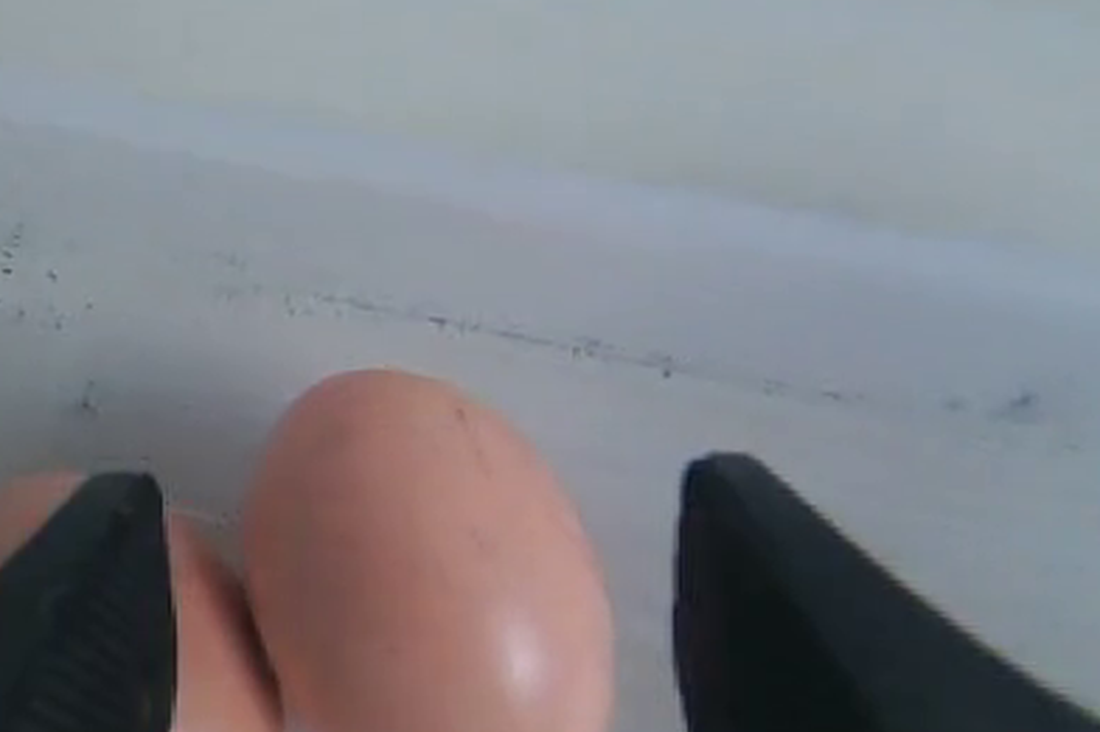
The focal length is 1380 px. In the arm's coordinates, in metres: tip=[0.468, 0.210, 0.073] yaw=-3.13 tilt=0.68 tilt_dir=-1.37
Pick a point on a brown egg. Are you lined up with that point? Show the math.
Brown egg: at (422, 570)
Spot straight below the gripper: (466, 584)
Error right in the picture ≈ -0.005 m
Error up in the picture ≈ 0.002 m
Picture right, in the arm's axes = (cos(yaw), sin(yaw)) = (cos(-3.13), sin(-3.13)) = (-1.000, -0.012)
Picture up, in the arm's axes = (-sin(yaw), cos(yaw)) = (0.012, -1.000)
Move = error right × picture right + error up × picture up = -0.005 × (-1.000, -0.012) + 0.002 × (0.012, -1.000) = (0.005, -0.002) m
New position = tip + move = (0.468, 0.210) + (0.005, -0.002) = (0.473, 0.208) m
Distance to move = √(0.005² + (-0.002)²) = 0.005 m
Lined up (within 0.02 m)? 0.005 < 0.02, so yes
